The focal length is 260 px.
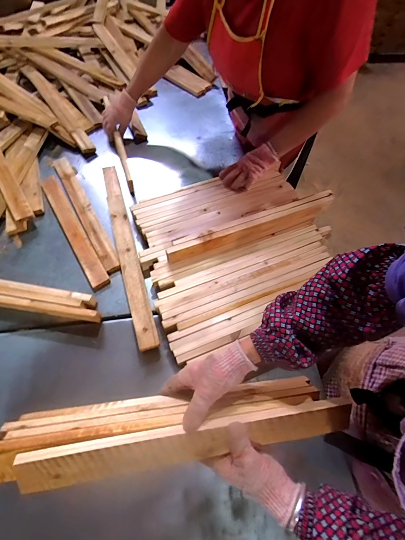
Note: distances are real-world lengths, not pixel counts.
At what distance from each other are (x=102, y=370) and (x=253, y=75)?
81.1cm

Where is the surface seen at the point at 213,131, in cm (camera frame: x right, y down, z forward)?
(4.3, -53.5, 100.3)

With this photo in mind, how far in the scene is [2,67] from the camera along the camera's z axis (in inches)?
43.26

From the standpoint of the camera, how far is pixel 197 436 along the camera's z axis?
1.198 feet

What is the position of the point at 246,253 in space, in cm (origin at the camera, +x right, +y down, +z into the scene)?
(11.9, -4.5, 70.7)

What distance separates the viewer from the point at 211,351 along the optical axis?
59.1 cm

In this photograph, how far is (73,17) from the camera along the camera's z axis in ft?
4.036

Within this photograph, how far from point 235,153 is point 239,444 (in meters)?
0.905

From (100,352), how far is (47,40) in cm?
127.3

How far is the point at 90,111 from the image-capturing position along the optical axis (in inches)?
38.94

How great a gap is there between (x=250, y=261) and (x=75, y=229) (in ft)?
1.689

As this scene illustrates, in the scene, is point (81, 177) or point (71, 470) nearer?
point (71, 470)

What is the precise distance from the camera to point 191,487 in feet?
1.658

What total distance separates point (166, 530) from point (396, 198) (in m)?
1.904

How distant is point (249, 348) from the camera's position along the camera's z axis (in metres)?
0.411

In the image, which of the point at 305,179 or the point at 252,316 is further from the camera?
the point at 305,179

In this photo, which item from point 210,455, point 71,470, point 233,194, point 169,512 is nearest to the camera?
point 71,470

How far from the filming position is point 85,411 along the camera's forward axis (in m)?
0.402

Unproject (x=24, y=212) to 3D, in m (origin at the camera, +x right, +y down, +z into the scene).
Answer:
(-0.511, -0.164, 0.737)

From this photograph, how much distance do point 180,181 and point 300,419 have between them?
2.485 ft

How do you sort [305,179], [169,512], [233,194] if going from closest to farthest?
[169,512] → [233,194] → [305,179]

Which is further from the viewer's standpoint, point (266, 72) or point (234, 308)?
point (266, 72)

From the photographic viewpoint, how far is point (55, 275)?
700mm
